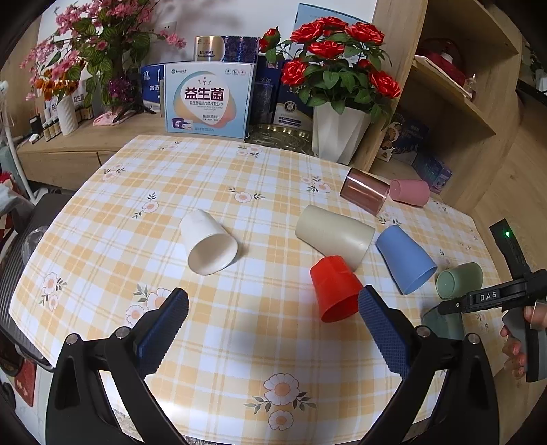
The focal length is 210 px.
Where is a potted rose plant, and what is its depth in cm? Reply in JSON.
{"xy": [335, 73], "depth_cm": 31.4}
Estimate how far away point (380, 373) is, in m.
0.194
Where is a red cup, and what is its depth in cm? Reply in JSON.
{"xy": [337, 284], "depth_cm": 21.9}
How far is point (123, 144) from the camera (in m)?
0.516
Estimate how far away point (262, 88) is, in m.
0.585
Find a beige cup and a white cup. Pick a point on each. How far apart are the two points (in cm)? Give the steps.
Beige cup: at (333, 233), depth ~ 27.3 cm
White cup: at (211, 248), depth ~ 24.3 cm
Gap in the image plane ~ 15.4 cm
Depth gap = 27.3 - 24.3 = 3.0 cm
Distance = sqrt(gap in the image plane**2 + depth gap**2) = sqrt(15.4**2 + 3.0**2) = 15.7 cm
